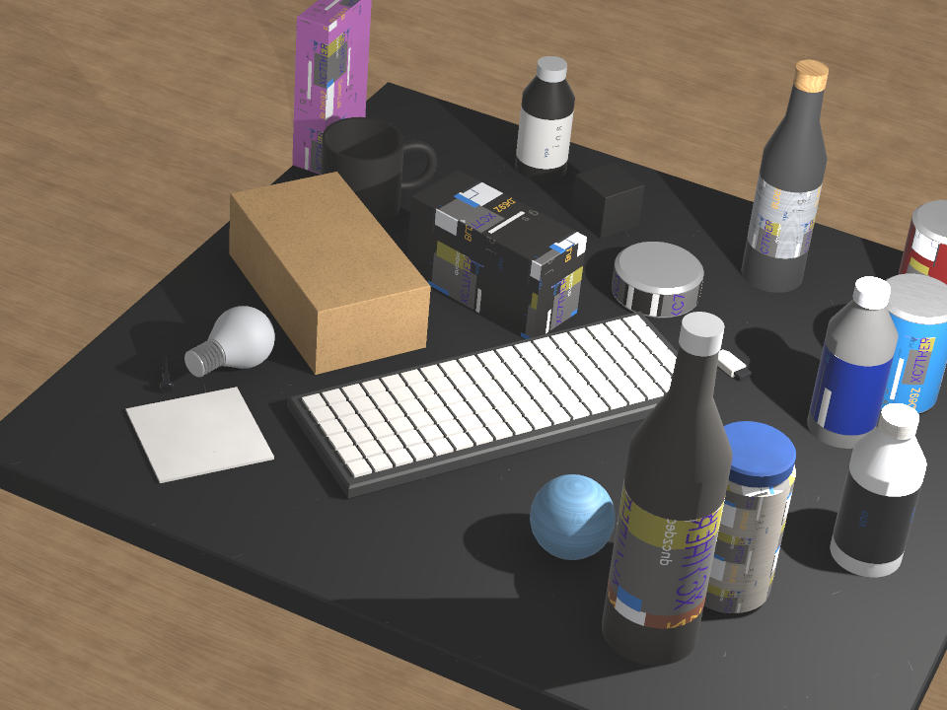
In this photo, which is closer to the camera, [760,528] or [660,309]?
[760,528]

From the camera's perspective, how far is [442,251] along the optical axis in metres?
2.02

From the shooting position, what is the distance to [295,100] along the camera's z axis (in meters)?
2.16

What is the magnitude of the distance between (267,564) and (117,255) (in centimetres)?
157.7

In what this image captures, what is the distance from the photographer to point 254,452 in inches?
72.30

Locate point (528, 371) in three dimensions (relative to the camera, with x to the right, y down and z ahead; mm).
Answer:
(49, 15, 1932)

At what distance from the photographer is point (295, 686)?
8.407 ft

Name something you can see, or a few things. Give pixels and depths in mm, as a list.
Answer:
- bottle [788,188]: 2018 mm
- keyboard [486,403]: 1890 mm

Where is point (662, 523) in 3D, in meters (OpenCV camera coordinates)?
(0.139, 0.123, 1.588)

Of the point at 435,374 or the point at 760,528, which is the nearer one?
the point at 760,528

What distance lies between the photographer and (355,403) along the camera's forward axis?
187.6 cm

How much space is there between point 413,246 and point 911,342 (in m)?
0.47

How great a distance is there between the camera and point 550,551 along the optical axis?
5.713 ft

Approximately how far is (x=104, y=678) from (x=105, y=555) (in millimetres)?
213

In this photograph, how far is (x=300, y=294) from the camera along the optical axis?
1.92 meters

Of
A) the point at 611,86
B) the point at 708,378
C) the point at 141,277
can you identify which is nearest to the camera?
the point at 708,378

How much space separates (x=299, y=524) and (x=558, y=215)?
1.752 feet

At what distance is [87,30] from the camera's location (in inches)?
148.13
